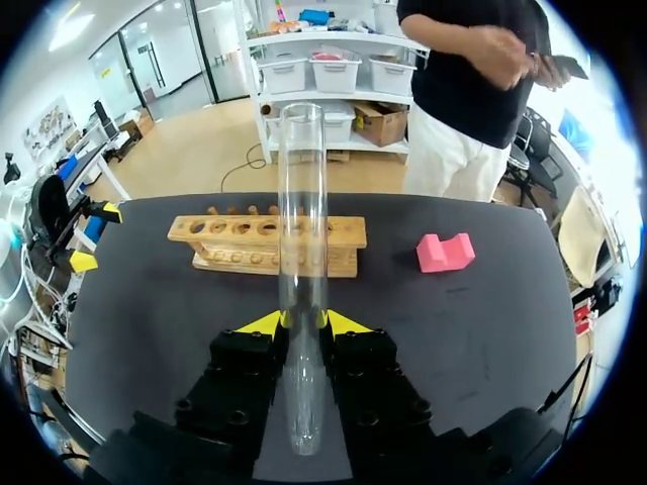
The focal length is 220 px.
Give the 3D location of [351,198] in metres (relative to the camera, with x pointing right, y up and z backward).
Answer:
(0.071, 0.063, -0.360)

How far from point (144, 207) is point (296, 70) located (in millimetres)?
1157

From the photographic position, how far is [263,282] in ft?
0.925

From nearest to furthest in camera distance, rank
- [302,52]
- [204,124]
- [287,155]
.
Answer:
1. [287,155]
2. [302,52]
3. [204,124]

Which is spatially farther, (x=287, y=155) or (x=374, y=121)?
(x=374, y=121)

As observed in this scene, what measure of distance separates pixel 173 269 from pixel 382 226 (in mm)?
346

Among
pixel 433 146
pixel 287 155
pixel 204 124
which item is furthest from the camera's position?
pixel 204 124

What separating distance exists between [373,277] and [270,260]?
0.464ft

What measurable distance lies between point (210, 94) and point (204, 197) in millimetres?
3363

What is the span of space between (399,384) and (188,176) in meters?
2.084

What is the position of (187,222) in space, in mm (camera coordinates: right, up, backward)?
(-156, 16, -241)

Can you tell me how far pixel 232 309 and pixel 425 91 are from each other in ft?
2.157

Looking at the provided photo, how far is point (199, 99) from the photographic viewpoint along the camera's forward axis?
9.591ft

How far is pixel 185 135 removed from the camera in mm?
2173

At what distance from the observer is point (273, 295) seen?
27.0 centimetres

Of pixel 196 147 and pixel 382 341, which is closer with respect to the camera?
pixel 382 341

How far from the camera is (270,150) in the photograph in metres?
1.550

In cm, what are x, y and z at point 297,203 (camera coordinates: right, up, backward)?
(-0.6, 1.4, -9.7)

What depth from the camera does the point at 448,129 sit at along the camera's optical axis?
0.442 meters

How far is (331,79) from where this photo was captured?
3.333 ft

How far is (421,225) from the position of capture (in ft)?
1.051

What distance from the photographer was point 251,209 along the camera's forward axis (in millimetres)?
258

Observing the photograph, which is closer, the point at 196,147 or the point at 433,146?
the point at 433,146
